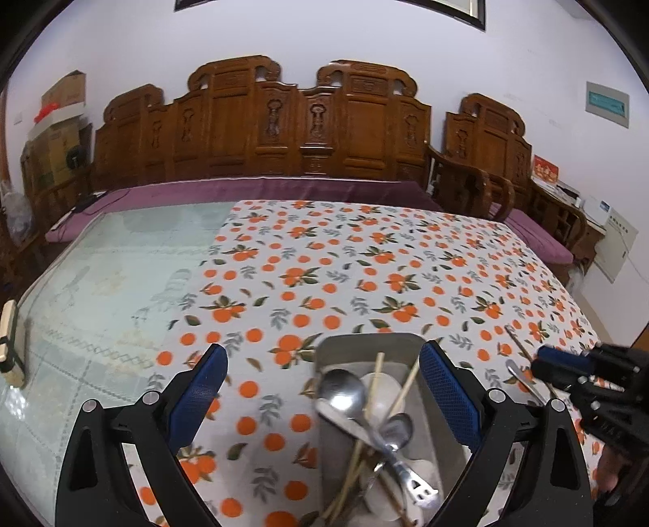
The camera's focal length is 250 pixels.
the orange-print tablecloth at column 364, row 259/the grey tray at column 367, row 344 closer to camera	grey tray
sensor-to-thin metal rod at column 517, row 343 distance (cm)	29.4
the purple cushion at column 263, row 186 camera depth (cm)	100.3
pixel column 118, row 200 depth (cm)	93.7
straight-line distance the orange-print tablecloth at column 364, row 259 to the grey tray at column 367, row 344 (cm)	21.6
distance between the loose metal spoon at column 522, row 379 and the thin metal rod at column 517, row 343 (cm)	7.1
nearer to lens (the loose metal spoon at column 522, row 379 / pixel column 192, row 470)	pixel column 192, row 470
